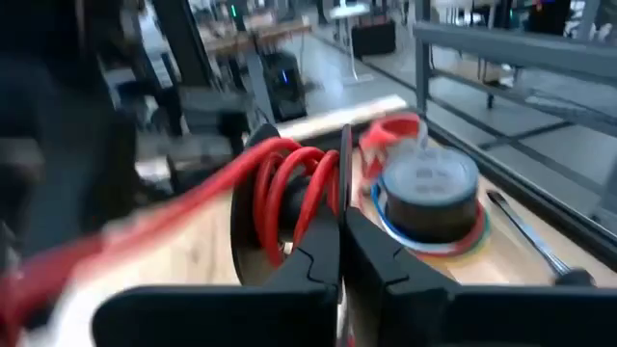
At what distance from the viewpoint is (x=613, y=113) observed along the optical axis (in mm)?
1040

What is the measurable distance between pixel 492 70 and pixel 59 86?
1.910 metres

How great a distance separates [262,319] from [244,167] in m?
0.077

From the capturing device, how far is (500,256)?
34.3cm

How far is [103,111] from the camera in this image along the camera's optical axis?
11.6 cm

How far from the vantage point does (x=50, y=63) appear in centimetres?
12.4

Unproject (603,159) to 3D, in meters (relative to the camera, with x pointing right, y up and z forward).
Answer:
(1.518, 0.055, 1.588)

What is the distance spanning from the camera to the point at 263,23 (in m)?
2.092

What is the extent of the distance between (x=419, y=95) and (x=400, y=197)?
1846 millimetres

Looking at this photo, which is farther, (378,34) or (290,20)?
(378,34)

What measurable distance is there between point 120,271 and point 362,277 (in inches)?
18.59

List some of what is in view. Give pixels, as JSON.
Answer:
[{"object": "cords", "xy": [313, 196]}, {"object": "red strand", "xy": [179, 208]}]

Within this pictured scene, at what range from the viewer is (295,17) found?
6.801 feet

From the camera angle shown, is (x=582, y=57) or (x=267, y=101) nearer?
(x=582, y=57)

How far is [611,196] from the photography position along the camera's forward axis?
1120mm

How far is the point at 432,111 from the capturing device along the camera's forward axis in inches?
94.63

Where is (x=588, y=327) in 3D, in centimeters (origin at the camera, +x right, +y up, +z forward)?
(3.2, -1.8, 3.5)

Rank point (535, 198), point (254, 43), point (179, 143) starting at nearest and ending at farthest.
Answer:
point (179, 143) < point (535, 198) < point (254, 43)
